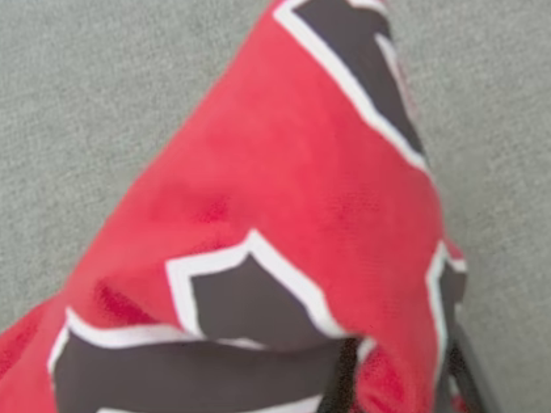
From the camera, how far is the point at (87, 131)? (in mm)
257
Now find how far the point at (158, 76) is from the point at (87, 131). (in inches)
1.3
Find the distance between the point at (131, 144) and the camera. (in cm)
24.9
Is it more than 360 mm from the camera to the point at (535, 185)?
no
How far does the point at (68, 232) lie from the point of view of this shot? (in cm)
23.5
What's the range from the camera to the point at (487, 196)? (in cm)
20.6
